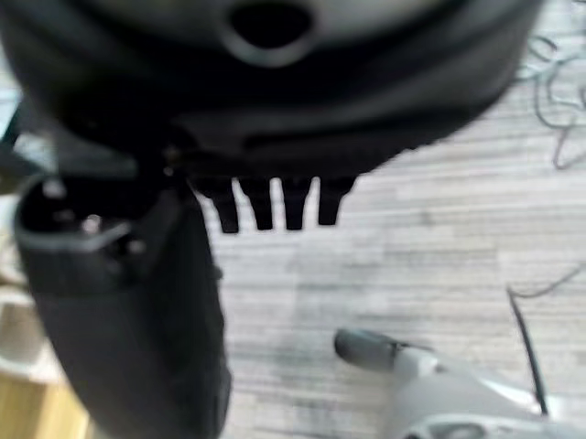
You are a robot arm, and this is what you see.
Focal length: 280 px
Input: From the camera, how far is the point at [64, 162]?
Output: 2.7 inches
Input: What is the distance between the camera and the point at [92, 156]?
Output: 2.6 inches
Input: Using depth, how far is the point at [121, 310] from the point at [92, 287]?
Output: 0.4 inches
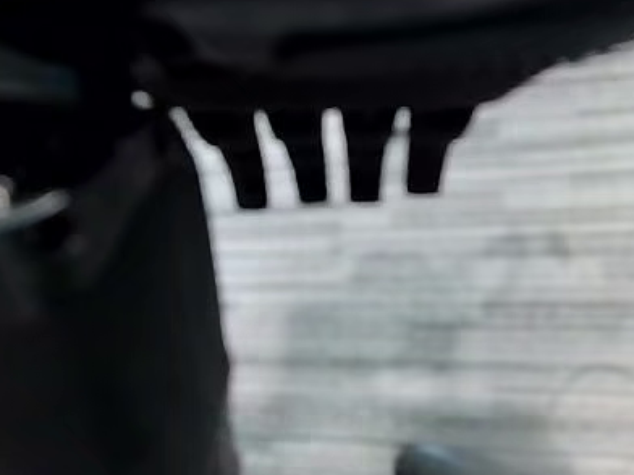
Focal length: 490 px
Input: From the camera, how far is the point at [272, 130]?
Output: 4.1 inches
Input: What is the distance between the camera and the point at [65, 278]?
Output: 2.7 inches
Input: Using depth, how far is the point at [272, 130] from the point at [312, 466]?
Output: 21.5 inches
